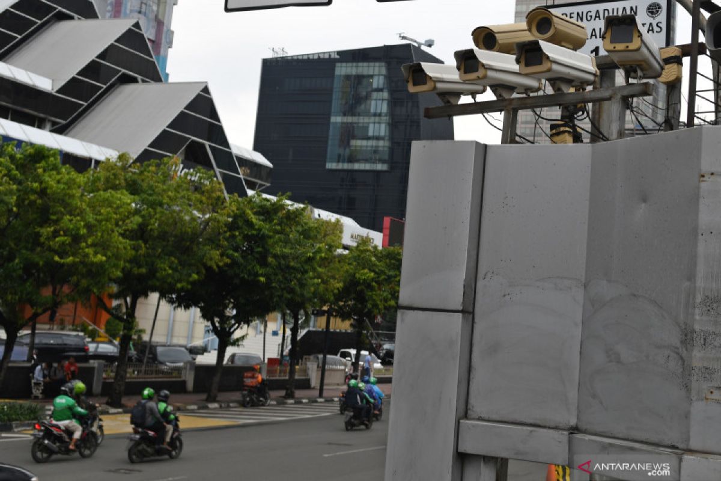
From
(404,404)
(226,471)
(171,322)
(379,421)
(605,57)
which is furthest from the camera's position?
(171,322)

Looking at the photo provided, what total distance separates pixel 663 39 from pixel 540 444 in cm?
599

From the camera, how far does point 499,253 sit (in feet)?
18.3

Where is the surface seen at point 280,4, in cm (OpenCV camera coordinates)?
(-61, -181, 669)

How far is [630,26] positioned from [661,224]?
149cm

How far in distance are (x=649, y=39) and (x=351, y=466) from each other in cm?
1451

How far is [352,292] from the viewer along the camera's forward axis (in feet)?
140

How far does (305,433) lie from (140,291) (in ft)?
23.7

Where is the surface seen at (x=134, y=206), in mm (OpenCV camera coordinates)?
(-7186, -1081, 27719)

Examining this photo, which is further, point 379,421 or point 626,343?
point 379,421

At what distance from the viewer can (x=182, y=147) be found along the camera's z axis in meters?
61.7

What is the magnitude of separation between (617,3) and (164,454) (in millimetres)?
13302

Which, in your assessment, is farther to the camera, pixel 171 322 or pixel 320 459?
pixel 171 322

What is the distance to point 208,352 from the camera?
5788 cm

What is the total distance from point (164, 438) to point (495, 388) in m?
14.0

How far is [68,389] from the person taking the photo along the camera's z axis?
1828 centimetres

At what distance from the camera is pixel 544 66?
5680 mm

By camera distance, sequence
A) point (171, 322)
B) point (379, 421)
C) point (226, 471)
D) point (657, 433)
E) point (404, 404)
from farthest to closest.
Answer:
1. point (171, 322)
2. point (379, 421)
3. point (226, 471)
4. point (404, 404)
5. point (657, 433)

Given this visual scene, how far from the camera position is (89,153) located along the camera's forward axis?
175 feet

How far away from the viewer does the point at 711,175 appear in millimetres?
4695

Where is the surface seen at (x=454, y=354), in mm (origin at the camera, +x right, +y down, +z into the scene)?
(593, 718, 5484)

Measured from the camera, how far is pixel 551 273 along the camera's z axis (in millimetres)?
5402

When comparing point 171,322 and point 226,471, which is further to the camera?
point 171,322
